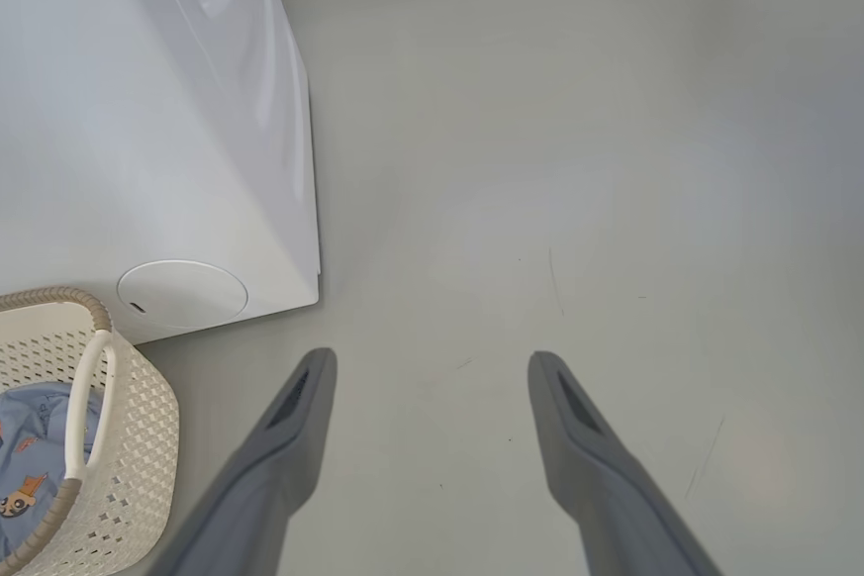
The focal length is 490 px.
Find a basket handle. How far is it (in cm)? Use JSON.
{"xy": [102, 340], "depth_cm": 34.7}
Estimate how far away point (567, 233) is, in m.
0.496
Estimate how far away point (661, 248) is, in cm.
46.8
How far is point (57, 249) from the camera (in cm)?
36.5
